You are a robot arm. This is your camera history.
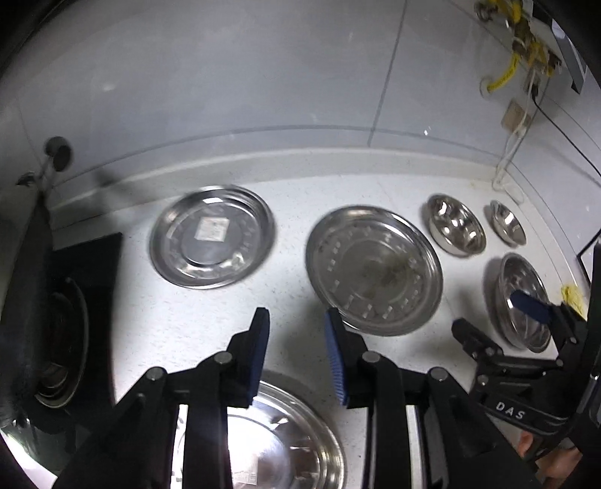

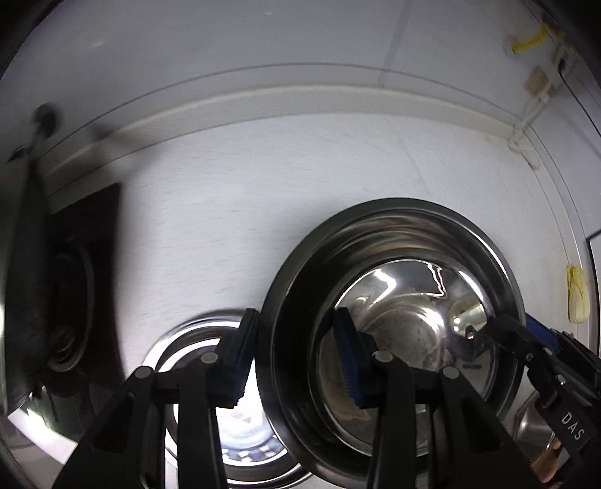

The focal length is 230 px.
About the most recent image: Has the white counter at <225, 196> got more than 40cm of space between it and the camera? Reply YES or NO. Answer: NO
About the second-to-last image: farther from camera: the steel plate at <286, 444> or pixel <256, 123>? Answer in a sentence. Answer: Pixel <256, 123> sits farther back.
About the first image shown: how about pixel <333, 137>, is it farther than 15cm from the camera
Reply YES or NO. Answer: YES
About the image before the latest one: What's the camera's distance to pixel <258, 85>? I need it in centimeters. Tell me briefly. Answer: Depth: 21.2cm.
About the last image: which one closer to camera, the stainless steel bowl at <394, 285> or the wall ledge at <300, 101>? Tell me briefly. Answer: The stainless steel bowl.
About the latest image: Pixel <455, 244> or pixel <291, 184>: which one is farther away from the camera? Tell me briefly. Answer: Pixel <291, 184>, by depth.
